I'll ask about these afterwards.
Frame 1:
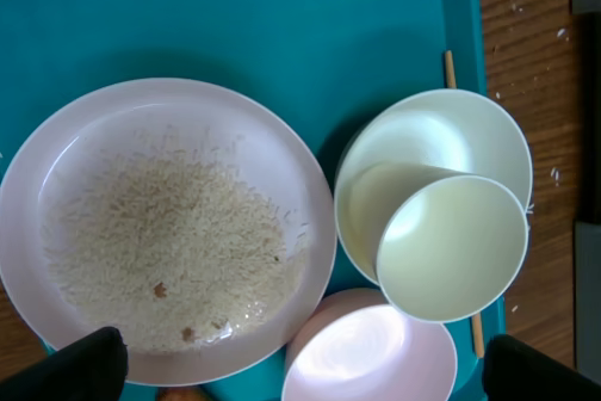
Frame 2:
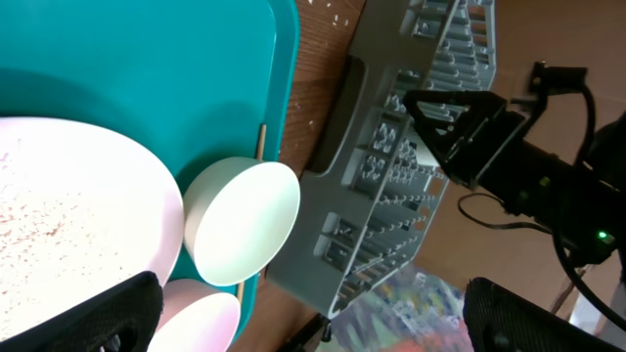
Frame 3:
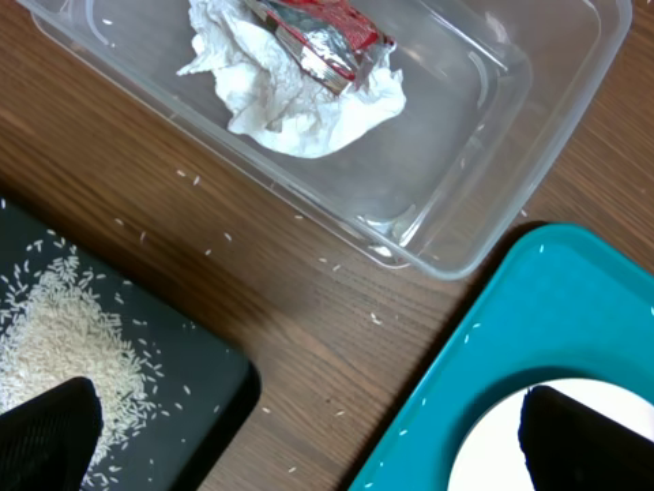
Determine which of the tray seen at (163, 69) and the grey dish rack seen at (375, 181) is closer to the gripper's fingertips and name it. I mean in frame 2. The tray
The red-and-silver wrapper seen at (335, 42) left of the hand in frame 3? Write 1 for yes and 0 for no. 0
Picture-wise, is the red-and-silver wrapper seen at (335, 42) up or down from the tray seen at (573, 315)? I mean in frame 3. Up
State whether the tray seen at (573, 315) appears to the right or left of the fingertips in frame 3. Right
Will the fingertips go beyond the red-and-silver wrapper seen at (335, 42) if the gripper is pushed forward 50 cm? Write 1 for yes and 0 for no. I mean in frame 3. 1
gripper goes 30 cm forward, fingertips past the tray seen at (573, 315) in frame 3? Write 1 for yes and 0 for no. 1
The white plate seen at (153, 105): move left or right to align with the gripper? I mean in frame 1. Right
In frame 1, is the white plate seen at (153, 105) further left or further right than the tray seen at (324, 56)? Left
